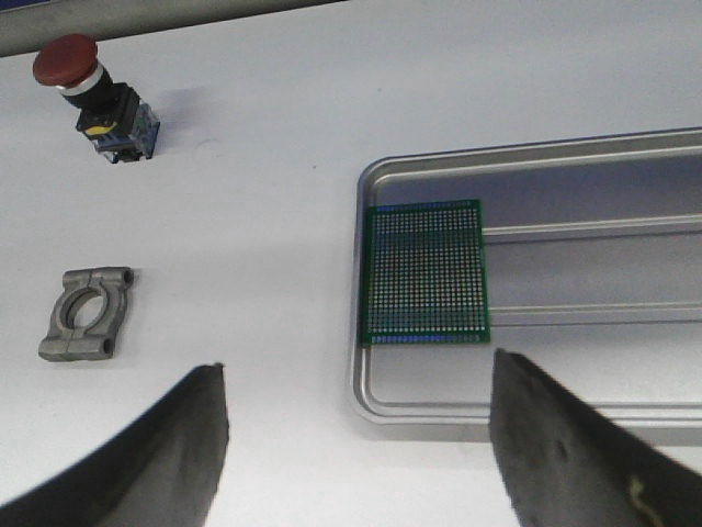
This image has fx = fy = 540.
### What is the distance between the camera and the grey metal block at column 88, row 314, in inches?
About 12.0 in

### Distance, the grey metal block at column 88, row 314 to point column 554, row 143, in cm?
About 27.0 cm

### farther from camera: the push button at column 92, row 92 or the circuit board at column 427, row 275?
The push button

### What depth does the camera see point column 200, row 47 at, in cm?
About 40.7 cm

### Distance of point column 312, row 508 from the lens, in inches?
About 9.1 in

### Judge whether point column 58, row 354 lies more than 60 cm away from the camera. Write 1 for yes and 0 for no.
0

